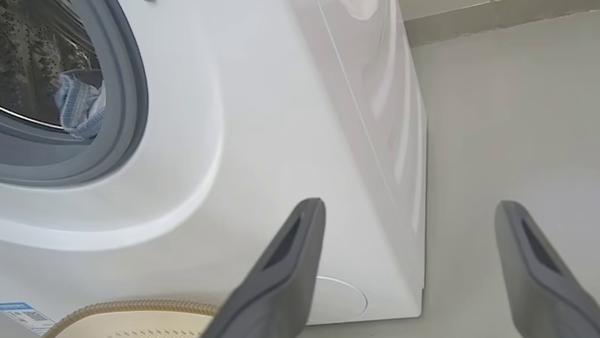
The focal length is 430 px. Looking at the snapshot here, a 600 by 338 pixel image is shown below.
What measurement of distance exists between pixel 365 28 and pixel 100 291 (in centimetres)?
43.7

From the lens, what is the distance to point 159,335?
1.858ft

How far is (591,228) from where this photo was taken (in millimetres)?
493

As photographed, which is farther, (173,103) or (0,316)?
(0,316)

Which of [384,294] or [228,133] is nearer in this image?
[228,133]

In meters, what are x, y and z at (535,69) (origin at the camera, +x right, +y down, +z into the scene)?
(0.458, -0.193, 0.773)

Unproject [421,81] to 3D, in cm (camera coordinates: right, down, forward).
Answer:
(25.6, -18.6, 89.3)

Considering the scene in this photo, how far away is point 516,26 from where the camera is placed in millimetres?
912

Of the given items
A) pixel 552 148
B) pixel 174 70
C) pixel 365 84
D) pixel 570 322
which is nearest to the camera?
pixel 570 322

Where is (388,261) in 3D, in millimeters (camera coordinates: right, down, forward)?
(86, 91, 426)

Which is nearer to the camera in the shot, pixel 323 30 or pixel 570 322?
pixel 570 322

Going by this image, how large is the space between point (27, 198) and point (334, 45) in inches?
14.48

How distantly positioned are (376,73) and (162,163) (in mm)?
221

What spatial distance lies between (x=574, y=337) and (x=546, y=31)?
0.99 m

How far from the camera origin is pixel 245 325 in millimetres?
75

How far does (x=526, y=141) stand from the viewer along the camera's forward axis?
25.48 inches

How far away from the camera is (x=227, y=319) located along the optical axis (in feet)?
0.25

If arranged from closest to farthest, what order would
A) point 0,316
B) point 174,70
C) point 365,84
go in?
1. point 174,70
2. point 365,84
3. point 0,316

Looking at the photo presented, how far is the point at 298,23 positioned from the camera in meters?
0.28

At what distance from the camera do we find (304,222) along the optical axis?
0.10 metres

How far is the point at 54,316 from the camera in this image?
653 millimetres

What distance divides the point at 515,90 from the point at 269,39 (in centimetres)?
62.3

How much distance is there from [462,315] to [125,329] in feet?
1.31
